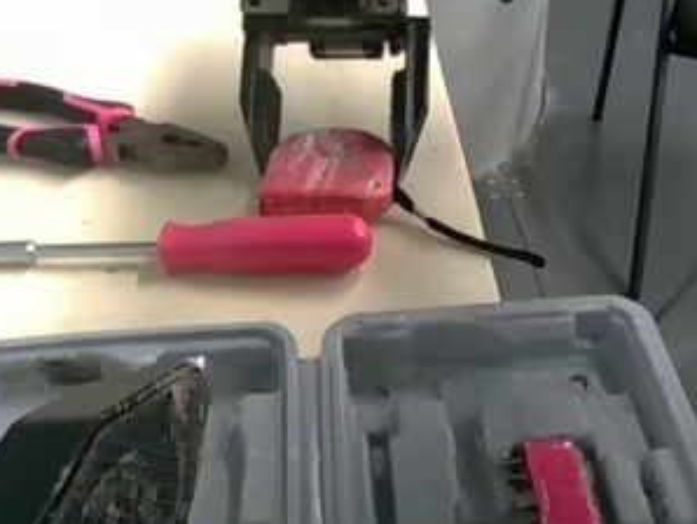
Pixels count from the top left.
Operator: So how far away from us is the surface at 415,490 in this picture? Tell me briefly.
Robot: I'd estimate 0.274 m.
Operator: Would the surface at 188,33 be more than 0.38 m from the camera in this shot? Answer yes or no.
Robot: yes
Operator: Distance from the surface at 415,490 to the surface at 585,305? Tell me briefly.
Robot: Roughly 0.101 m in a straight line.
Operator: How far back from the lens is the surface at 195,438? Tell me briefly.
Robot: Looks like 0.098 m.
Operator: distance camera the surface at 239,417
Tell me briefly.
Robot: Estimated at 0.301 m.
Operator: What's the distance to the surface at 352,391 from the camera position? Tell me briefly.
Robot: Roughly 0.312 m.
